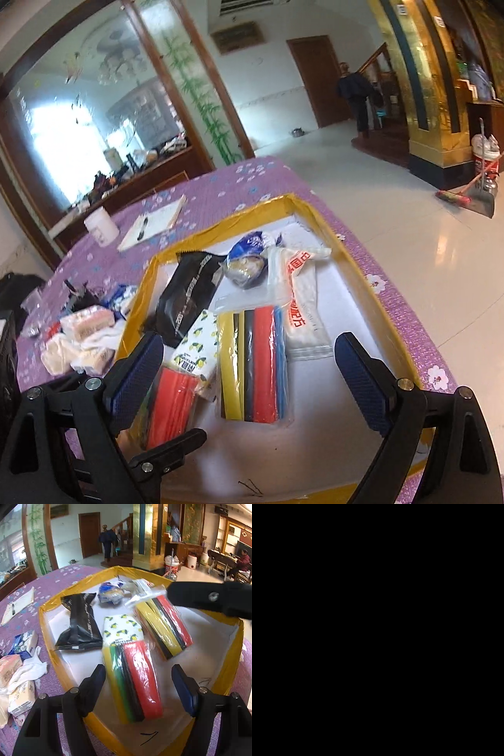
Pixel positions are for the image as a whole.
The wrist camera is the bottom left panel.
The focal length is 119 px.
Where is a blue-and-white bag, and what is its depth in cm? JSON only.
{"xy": [110, 595], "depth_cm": 20.2}
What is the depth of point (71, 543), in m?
2.87
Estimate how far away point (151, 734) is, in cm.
9.3
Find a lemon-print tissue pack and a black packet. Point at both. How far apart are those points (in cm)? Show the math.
Lemon-print tissue pack: pixel (121, 628), depth ≈ 15.5 cm
Black packet: pixel (81, 622), depth ≈ 15.5 cm
Gap in the image plane ≈ 6.0 cm
Depth gap = 15.5 − 15.5 = 0.0 cm
Total distance = √(gap in the image plane² + depth gap²) = √(6.0² + 0.0²) = 6.0 cm
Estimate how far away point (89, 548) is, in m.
3.57
